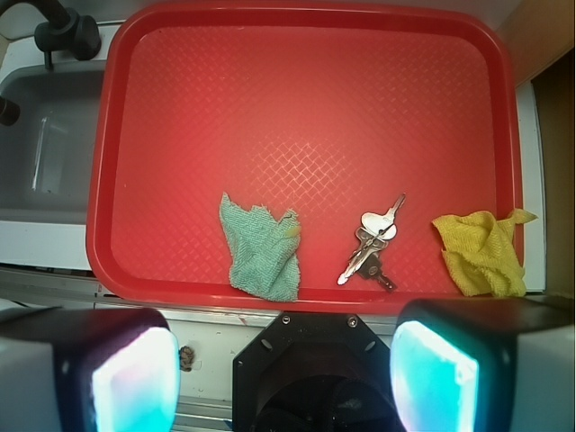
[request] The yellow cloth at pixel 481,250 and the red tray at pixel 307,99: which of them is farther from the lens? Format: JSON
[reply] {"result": "red tray"}
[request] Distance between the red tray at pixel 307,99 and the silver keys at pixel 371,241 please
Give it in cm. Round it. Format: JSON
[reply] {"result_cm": 16}
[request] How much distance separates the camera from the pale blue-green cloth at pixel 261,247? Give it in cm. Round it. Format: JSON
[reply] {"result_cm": 27}
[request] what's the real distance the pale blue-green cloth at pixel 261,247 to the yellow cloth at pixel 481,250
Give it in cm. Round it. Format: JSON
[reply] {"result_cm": 20}
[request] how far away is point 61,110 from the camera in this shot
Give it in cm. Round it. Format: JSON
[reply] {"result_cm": 33}
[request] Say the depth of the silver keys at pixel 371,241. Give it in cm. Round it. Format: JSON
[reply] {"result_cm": 28}
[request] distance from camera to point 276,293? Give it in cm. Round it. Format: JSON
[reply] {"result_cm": 26}
